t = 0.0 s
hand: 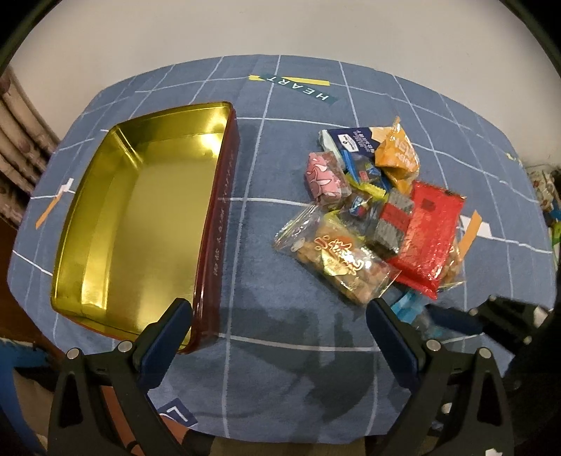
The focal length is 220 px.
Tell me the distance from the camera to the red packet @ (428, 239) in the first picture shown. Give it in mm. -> 158
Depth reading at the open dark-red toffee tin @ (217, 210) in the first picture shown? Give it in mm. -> 159
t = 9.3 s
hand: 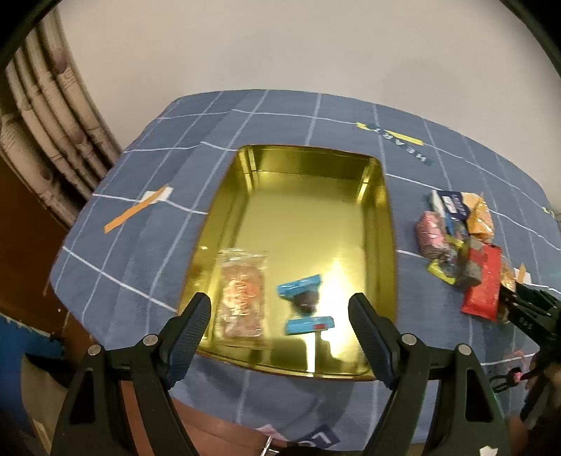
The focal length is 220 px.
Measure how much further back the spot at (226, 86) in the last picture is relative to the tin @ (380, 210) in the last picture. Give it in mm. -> 227
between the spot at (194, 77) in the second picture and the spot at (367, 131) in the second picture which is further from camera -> spot at (194, 77) in the second picture
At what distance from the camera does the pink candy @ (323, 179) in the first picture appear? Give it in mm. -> 176
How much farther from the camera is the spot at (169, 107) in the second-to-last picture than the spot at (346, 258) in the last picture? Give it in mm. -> 47
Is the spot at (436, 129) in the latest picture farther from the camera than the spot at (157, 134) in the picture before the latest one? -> Yes
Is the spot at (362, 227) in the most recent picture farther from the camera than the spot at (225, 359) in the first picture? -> Yes
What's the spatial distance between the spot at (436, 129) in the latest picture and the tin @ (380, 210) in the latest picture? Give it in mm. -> 352
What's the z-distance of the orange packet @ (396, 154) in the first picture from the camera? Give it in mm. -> 190
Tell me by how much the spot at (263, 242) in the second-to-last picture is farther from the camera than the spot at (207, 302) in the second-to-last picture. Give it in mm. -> 52
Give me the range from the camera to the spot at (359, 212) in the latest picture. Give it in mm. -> 248
